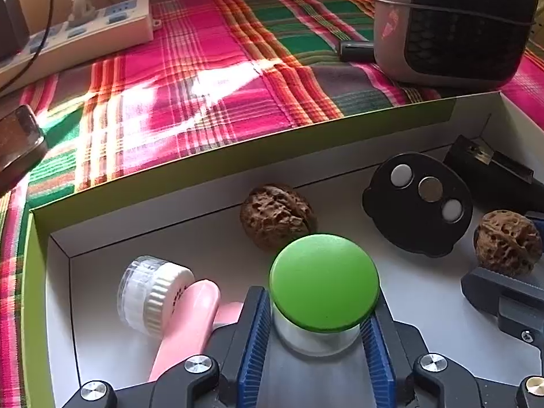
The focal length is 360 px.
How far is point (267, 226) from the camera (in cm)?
12.6
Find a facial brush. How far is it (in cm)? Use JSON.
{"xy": [191, 320], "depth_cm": 9.8}
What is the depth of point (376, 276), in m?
0.105
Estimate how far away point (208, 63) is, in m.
0.239
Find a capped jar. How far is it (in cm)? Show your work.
Location: (323, 295)
Opposite edges: (270, 301), (379, 289)
Apparent size = √((379 - 270)² + (301 - 289)²) = 110 px
True size ≈ 3.2 cm
Distance from the camera = focal length × true size / apparent size = 360 × 3.2 / 110 = 10.5 cm
